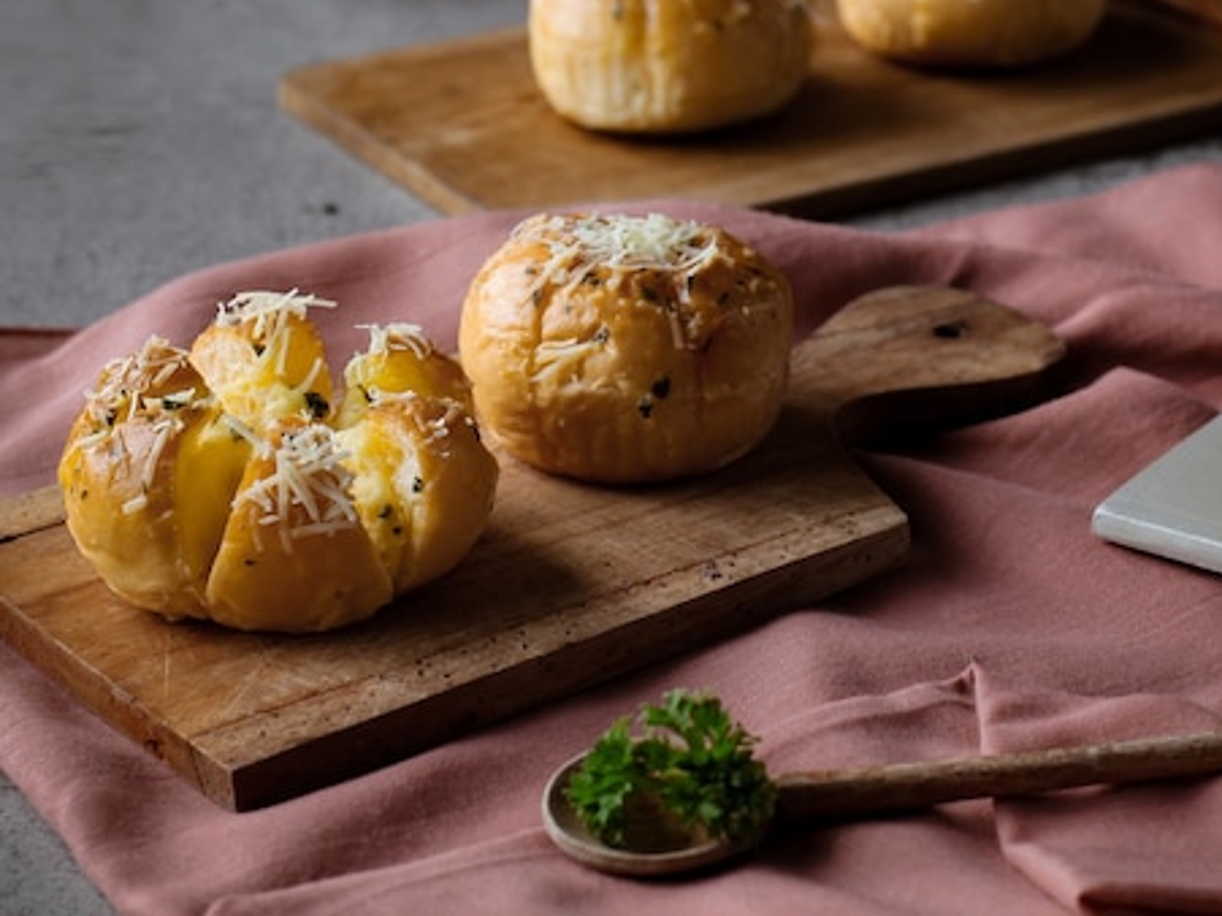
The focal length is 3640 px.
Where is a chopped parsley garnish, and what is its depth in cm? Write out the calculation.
Pixel: (676, 776)
Opposite edges: (573, 779), (765, 771)
Apparent span = √((765 - 573)² + (779 - 771)²) = 192 px
Actual span ≈ 4.2 cm
Distance = focal length · actual span / apparent span = 3640 · 4.2 / 192 = 79.6 cm
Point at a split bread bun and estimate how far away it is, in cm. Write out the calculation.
Pixel: (277, 472)
Opposite edges: (60, 483), (494, 462)
Apparent span = √((494 - 60)² + (483 - 462)²) = 435 px
Actual span ≈ 10.3 cm
Distance = focal length · actual span / apparent span = 3640 · 10.3 / 435 = 86.2 cm
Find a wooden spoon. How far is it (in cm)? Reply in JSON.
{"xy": [1096, 771], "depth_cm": 81.0}
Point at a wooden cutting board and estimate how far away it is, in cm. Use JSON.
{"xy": [800, 150], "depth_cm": 122.9}
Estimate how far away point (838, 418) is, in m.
0.987
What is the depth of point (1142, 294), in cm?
106.9
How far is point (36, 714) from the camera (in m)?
0.854
